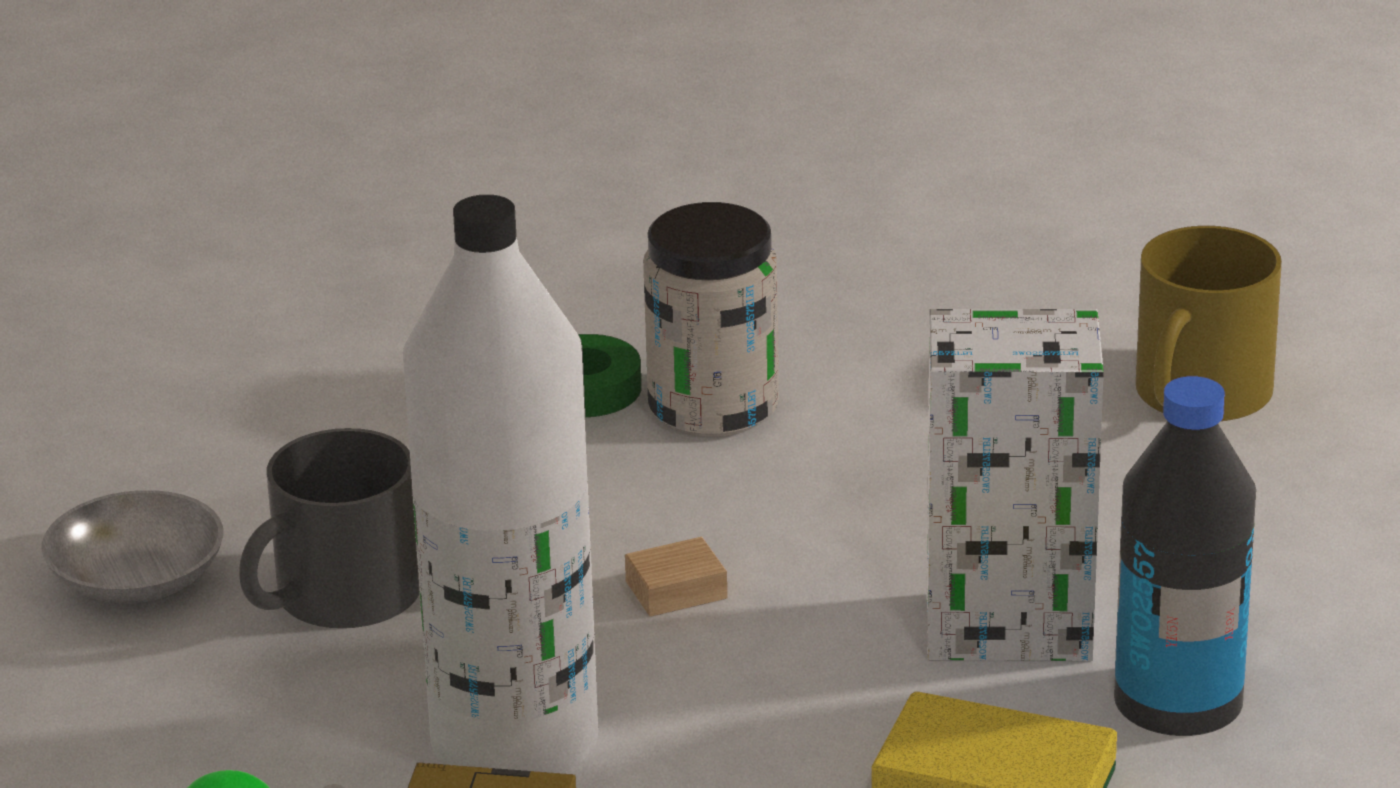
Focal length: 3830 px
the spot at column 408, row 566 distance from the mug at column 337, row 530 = 0.06 meters
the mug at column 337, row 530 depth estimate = 2.06 meters
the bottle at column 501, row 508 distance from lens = 1.88 meters
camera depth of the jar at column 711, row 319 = 2.21 meters
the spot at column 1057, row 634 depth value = 2.04 meters
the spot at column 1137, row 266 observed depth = 2.42 meters
